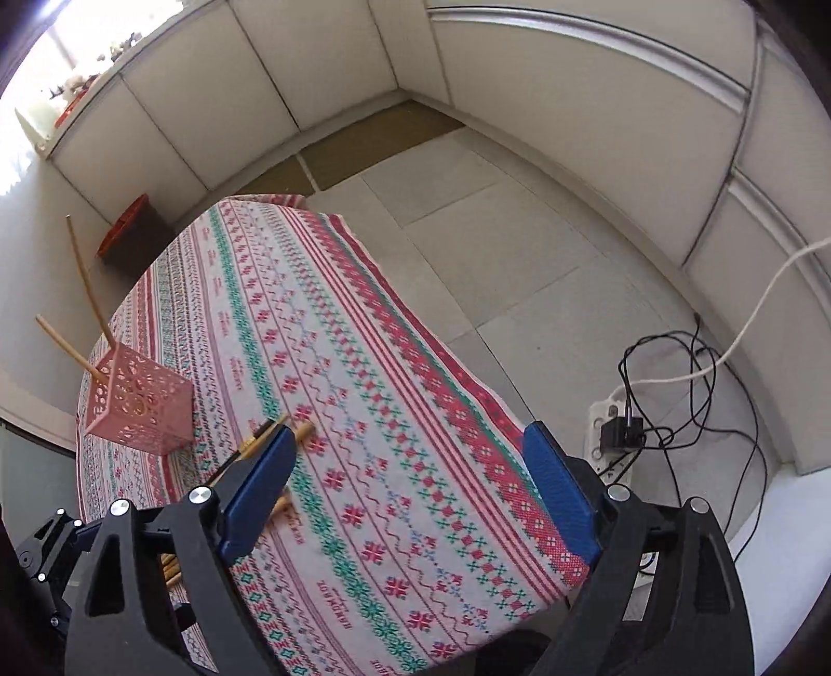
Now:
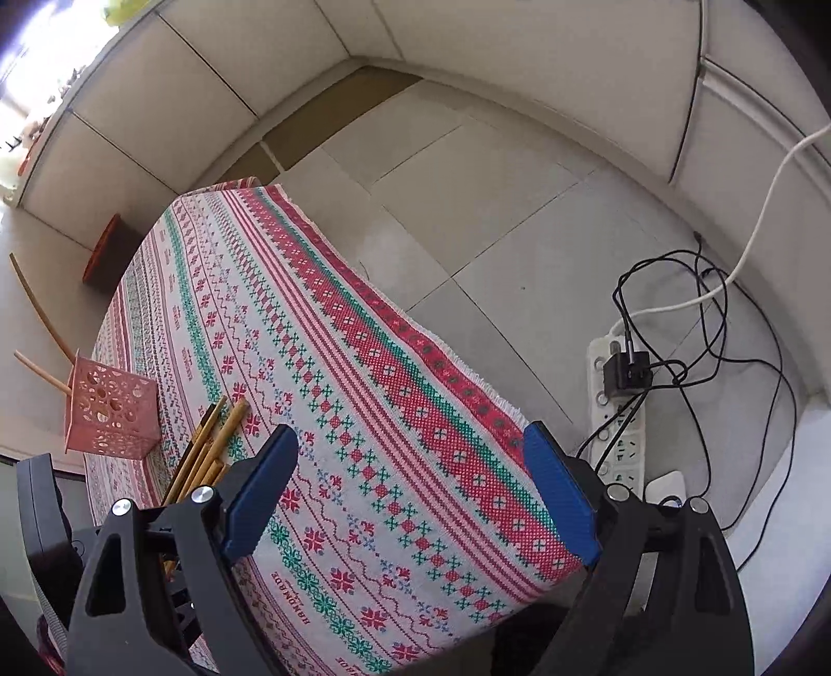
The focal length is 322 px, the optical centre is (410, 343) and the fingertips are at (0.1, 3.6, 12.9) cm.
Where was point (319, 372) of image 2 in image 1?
[397, 408]
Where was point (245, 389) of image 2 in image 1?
[310, 411]
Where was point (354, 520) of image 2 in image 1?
[419, 535]
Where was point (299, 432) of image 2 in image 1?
[371, 457]
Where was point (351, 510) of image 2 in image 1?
[416, 527]
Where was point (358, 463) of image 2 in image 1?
[429, 488]
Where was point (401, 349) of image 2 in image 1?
[468, 398]
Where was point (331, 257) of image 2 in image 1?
[399, 303]
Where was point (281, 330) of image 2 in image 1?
[357, 365]
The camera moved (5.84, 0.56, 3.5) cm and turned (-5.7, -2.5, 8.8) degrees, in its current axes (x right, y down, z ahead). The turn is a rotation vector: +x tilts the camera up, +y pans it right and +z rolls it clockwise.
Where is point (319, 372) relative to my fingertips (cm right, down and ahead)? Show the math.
Same point in image 1: (397, 408)
Lens distortion: small
With the camera's turn undone = (397, 408) rotated by (5.7, 2.5, -8.8) degrees = (419, 375)
Shift in x = 419 - 319 = 100 px
Pixels from centre = 419 - 410 = 9 px
Depth = (focal length · move right - pixels from centre · move ahead) / shift = (322 · 5.84 - 9 · 3.5) / 100 = (1880.48 - 31.5) / 100 = 1848.98 / 100 = 18.5 cm
Right of the camera ≈ -5.4 cm
Down from the camera ≈ 1.7 cm
From the fingertips = (right, down, depth) - fingertips = (-5.4, 1.7, 18.5) - (0.1, 3.6, 12.9) = (-5.5, -1.9, 5.6) cm
Between the fingers? no
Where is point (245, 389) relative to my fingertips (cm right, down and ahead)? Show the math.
Same point in image 1: (310, 411)
Lens distortion: too large to triangulate
Depth ≈ 20.3 cm
Right of the camera ≈ -11.6 cm
Down from the camera ≈ 3.2 cm
From the fingertips = (right, down, depth) - fingertips = (-11.6, 3.2, 20.3) - (0.1, 3.6, 12.9) = (-11.7, -0.4, 7.4) cm
Between the fingers? no
